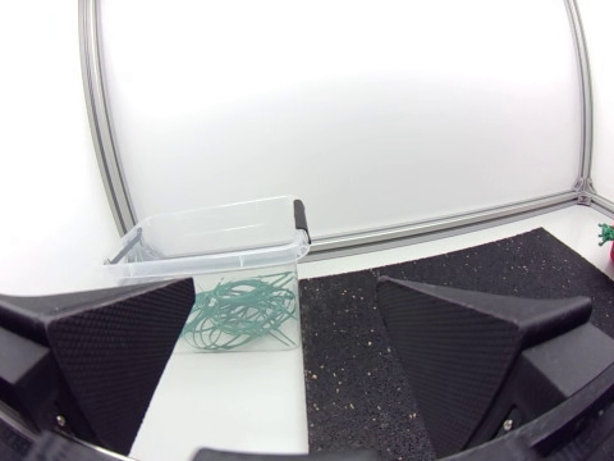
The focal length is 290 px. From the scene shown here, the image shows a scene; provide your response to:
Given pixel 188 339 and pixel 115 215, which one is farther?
pixel 115 215

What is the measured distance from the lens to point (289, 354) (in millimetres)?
383

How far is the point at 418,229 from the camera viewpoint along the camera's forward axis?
0.610 meters

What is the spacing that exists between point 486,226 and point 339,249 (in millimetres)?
380

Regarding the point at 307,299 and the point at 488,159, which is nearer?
the point at 307,299

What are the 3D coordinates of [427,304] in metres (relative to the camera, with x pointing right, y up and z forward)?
(0.029, -0.018, 0.064)

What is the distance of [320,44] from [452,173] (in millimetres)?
406

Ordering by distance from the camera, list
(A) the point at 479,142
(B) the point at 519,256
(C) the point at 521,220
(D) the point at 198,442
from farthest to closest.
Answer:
(C) the point at 521,220, (A) the point at 479,142, (B) the point at 519,256, (D) the point at 198,442

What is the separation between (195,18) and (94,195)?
416 millimetres

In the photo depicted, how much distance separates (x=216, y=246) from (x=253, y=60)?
35.9 centimetres

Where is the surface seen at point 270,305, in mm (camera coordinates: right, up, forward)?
(-44, -93, 350)

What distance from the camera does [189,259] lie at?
30.2 cm

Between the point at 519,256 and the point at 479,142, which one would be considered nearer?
the point at 519,256

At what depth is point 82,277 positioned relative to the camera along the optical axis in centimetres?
41.3

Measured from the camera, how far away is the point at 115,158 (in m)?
0.510

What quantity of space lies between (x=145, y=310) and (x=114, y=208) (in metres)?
0.609

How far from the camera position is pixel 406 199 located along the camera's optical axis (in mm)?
625

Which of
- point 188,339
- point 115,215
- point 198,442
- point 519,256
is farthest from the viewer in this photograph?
point 115,215

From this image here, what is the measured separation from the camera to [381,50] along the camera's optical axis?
48.8 centimetres

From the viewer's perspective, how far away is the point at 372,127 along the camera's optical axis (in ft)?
1.820

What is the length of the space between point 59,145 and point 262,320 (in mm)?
468

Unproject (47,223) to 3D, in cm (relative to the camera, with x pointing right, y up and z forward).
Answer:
(-42.2, 0.2, 33.6)

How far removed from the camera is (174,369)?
14.17 inches
